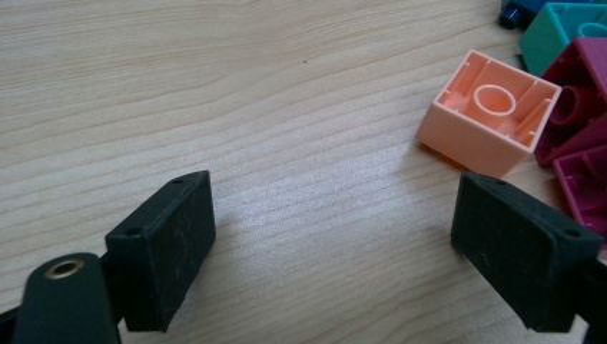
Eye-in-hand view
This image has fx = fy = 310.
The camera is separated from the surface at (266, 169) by 0.11 metres.
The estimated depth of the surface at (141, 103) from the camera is 0.13 metres.
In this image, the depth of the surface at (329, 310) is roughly 0.09 metres.
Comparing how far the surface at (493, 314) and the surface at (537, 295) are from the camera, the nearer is the surface at (537, 295).
